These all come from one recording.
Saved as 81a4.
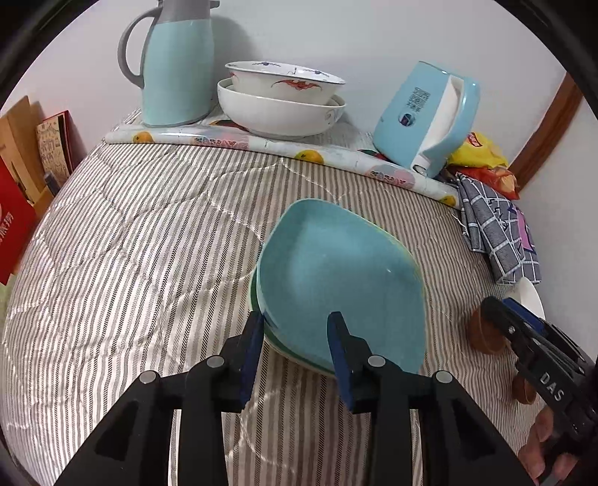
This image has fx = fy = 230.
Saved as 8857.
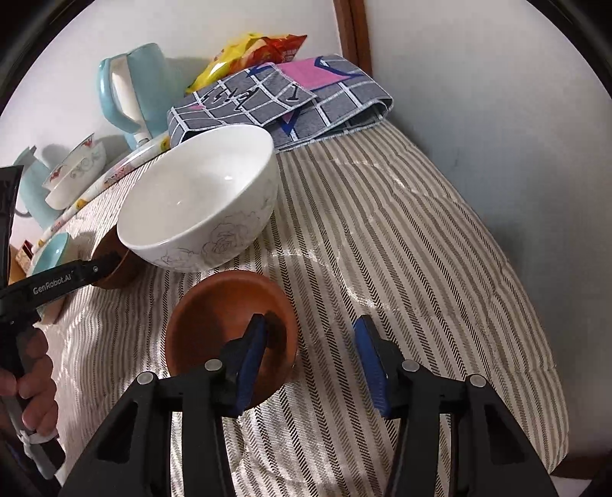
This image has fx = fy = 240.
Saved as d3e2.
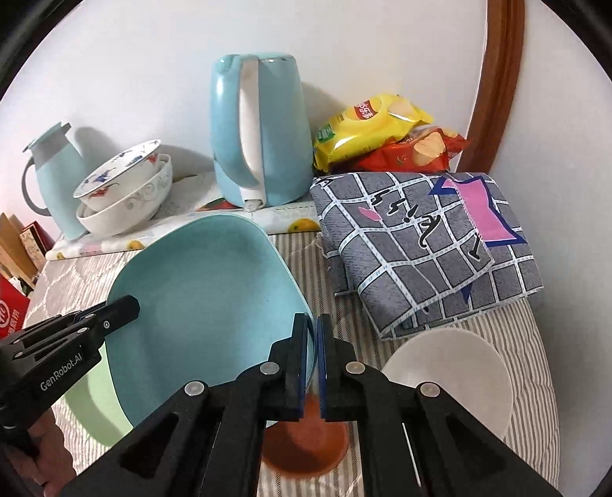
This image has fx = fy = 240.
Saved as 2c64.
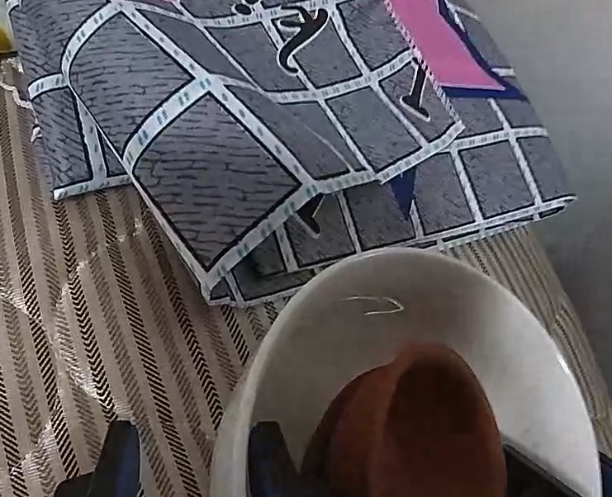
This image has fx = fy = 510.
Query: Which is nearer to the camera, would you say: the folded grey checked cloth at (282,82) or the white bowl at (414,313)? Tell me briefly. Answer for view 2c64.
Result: The white bowl, by the look of it.
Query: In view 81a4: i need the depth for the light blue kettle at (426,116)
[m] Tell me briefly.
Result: Roughly 0.256 m.
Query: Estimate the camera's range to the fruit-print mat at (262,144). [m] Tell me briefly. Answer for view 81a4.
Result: I'd say 0.269 m.
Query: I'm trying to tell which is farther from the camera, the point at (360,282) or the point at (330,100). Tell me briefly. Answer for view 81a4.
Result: The point at (330,100) lies farther out.
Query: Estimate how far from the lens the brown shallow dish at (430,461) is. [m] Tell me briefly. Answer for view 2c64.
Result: 0.133 m or so.
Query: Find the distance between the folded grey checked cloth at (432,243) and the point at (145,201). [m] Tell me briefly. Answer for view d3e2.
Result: approx 0.375 m
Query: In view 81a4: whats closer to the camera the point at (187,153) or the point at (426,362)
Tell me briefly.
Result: The point at (426,362) is in front.
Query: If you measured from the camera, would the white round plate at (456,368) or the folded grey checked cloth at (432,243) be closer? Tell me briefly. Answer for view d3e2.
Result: The white round plate sits closer.
